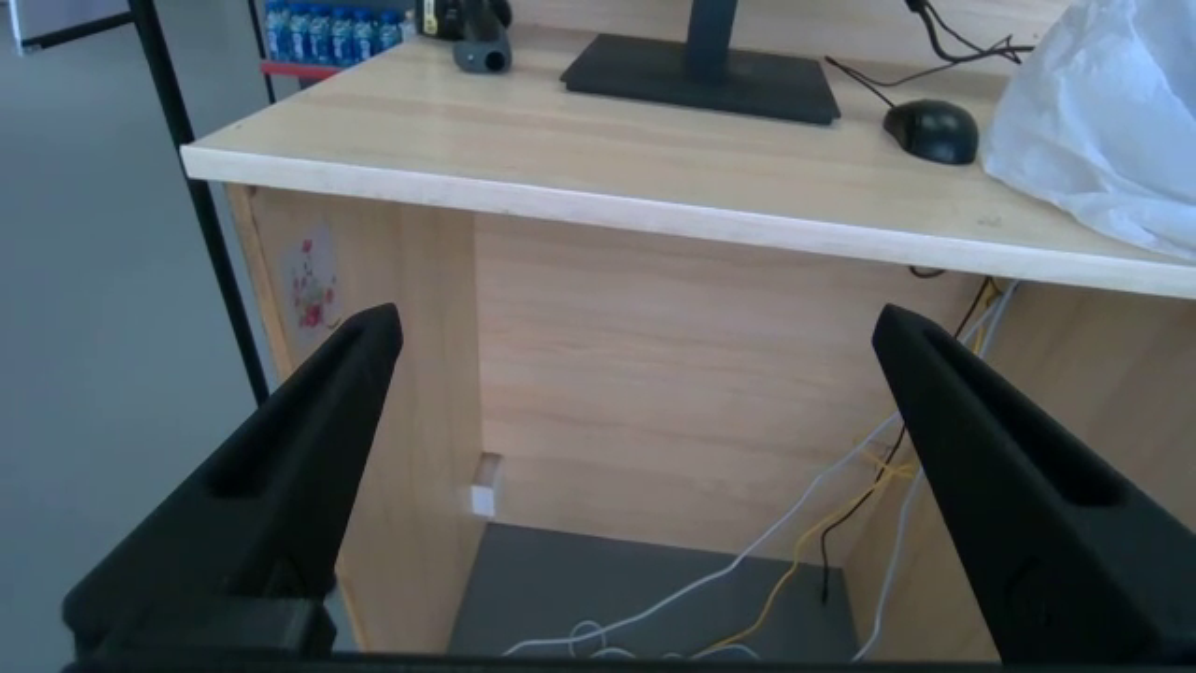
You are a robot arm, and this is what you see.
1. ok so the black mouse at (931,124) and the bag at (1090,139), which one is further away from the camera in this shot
The black mouse.
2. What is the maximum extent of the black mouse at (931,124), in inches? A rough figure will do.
About 3 inches.
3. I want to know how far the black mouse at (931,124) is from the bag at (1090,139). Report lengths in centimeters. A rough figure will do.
About 10 centimeters.
